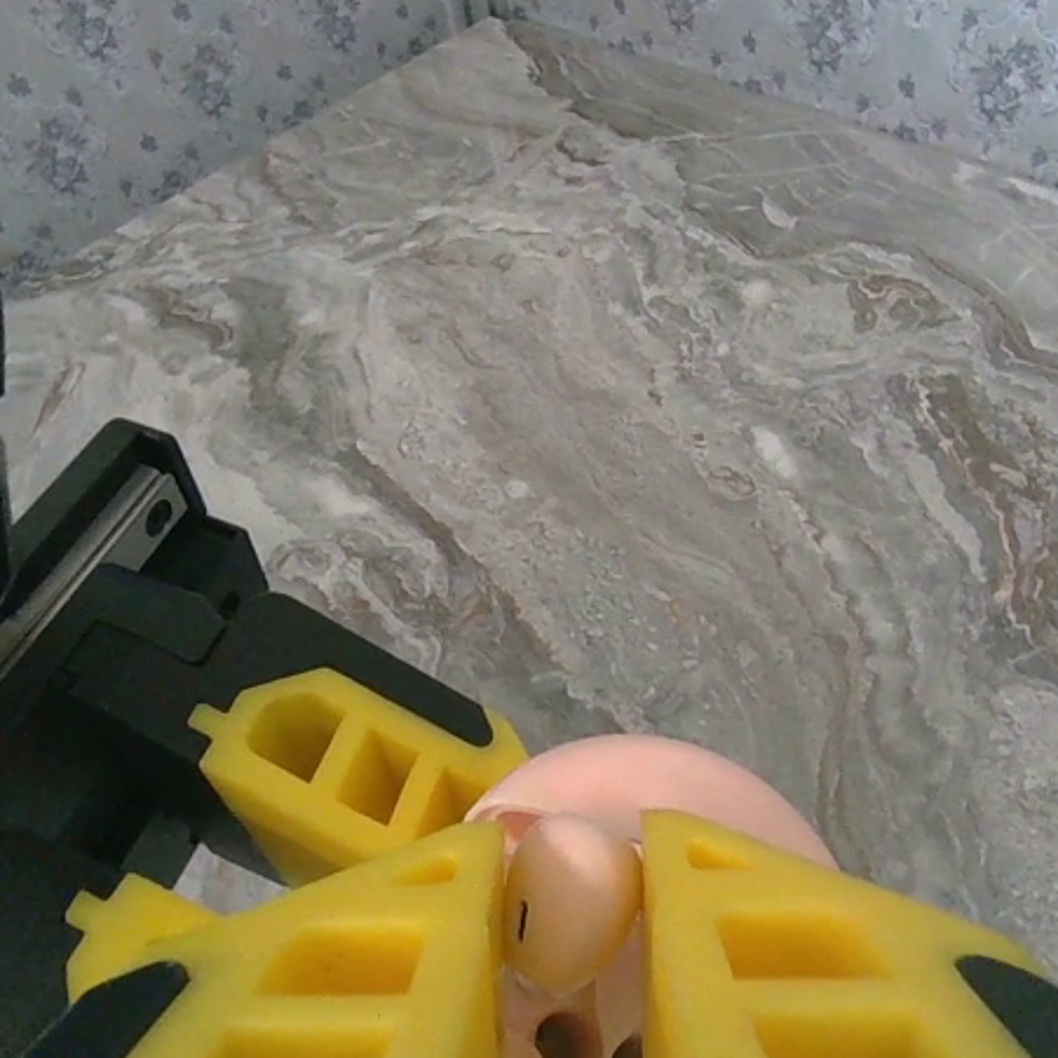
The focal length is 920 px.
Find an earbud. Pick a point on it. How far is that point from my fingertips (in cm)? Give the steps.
Where the fingertips would meet: at (571, 863), depth ≈ 9.3 cm
Earbud: at (571, 904), depth ≈ 8.4 cm
Ahead = object depth − fingertip depth = 8.4 − 9.3 = -0.9 cm
Right of the fingertips ≈ 0.0 cm
Down from the fingertips ≈ 0.0 cm
Total distance = √(ahead² + right² + down²) = √((-0.9)² + 0.0² + 0.0²) = 0.9 cm
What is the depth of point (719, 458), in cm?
40.6
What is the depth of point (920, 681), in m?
0.33
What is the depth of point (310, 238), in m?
0.55
